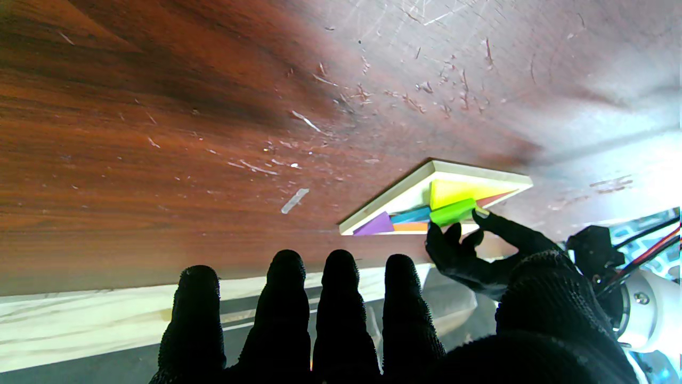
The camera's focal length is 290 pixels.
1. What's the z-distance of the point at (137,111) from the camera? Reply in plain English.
Relative to the camera, the point at (137,111) sits at a depth of 141 mm.
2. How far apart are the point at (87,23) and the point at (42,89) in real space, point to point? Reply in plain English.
Between the point at (87,23) and the point at (42,89), the distance is 45 mm.
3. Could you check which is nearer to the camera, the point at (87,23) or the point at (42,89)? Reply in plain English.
Measured from the camera, the closer of the point at (87,23) and the point at (42,89) is the point at (87,23).
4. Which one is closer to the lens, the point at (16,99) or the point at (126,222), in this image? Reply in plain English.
Out of the point at (16,99) and the point at (126,222), closest to the camera is the point at (16,99).
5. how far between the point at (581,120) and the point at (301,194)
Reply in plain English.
distance from the point at (581,120) to the point at (301,194) is roughly 237 mm
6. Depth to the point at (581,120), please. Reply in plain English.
The estimated depth of the point at (581,120) from the camera is 229 mm.
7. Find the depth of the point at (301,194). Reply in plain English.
From the lens, the point at (301,194) is about 265 mm away.
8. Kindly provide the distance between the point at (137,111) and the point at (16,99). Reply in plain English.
Going straight from the point at (137,111) to the point at (16,99) covers 45 mm.
